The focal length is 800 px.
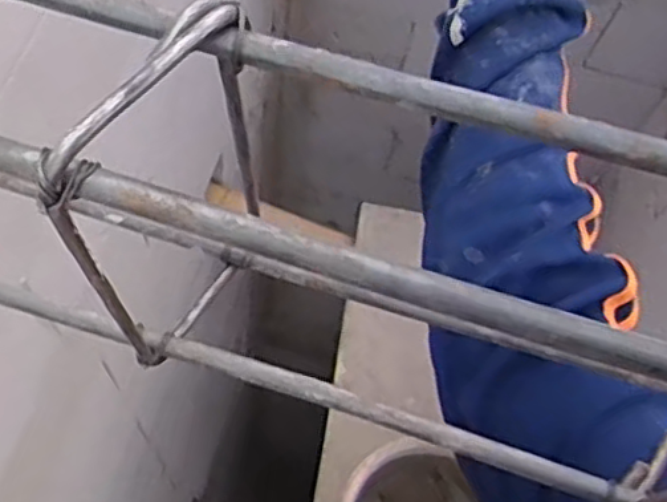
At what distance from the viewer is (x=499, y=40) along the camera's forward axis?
1.478 ft

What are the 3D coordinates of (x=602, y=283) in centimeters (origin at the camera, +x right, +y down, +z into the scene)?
(13.5, 1.5, 42.8)

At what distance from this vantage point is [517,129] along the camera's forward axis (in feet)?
0.62

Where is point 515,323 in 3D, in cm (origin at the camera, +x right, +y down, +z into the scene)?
(3.7, 1.5, 17.6)

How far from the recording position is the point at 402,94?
7.56 inches

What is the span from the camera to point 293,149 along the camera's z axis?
232.5 centimetres

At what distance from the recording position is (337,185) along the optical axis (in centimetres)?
237.0

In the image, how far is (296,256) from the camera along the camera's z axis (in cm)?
17.7

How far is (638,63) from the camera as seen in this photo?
67.15 inches

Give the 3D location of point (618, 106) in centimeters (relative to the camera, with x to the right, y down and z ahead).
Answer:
(62.1, -32.3, 184.1)

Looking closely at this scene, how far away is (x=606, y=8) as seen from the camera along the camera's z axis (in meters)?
1.62

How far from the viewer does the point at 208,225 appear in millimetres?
177
